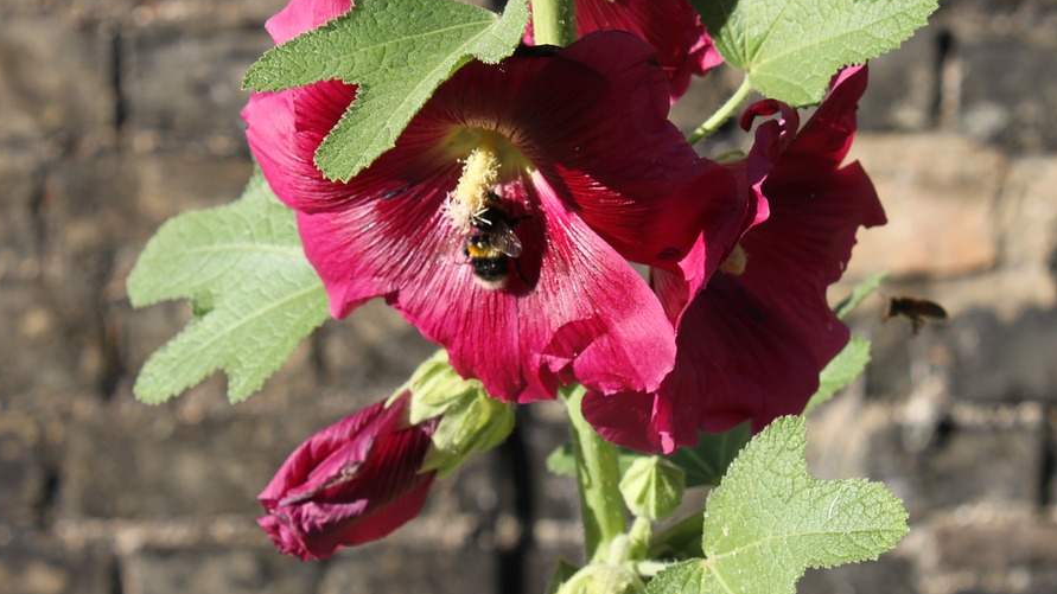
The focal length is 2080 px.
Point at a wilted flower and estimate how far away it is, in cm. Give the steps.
Pixel: (761, 286)
Edges: (669, 451), (866, 70)
Apparent size = sqrt((866 - 669)^2 + (451 - 70)^2) = 429 px
Real size: about 9.7 cm
Depth = focal length * real size / apparent size = 2080 * 9.7 / 429 = 47.0 cm
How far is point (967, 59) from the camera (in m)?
1.11
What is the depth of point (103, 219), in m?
1.15
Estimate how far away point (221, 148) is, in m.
1.14
